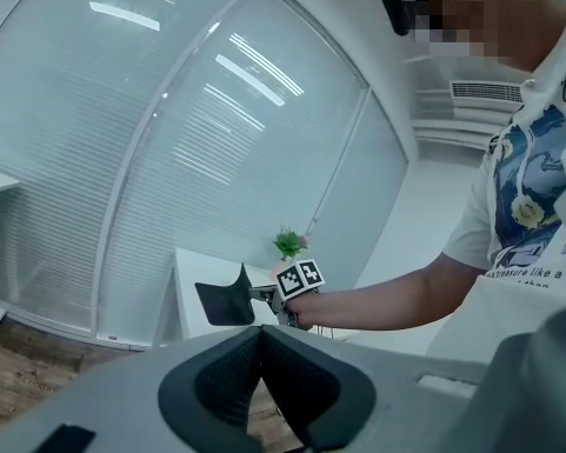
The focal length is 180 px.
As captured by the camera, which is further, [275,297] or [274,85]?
[274,85]

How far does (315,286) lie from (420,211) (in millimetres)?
2079

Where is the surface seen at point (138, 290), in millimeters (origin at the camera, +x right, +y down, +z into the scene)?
(-748, 332, 716)

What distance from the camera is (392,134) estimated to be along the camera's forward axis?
1.610 m

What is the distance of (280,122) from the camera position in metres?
0.932

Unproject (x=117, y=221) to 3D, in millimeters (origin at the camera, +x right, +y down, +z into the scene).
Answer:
(-740, -29, 602)

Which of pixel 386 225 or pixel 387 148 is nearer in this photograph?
pixel 387 148

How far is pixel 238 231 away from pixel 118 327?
0.926 m

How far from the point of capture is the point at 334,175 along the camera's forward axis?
1259mm

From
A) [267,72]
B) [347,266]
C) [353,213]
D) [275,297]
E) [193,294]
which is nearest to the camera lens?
[275,297]

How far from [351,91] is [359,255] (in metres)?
1.496

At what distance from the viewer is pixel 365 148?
1.398 meters

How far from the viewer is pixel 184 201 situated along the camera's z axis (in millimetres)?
763

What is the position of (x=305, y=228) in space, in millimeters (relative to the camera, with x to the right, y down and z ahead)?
(157, 16, 1243)

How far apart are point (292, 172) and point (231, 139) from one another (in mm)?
412

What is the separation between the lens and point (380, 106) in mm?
1403

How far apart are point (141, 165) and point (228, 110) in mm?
486

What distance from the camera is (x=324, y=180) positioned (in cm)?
122.2

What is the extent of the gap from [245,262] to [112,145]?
3.002 feet

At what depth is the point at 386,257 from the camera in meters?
1.842

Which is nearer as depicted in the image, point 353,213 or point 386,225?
point 353,213

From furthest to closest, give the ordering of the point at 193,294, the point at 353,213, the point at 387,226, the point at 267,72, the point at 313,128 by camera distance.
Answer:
the point at 387,226 > the point at 353,213 > the point at 313,128 > the point at 267,72 > the point at 193,294

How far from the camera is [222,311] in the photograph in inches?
19.19
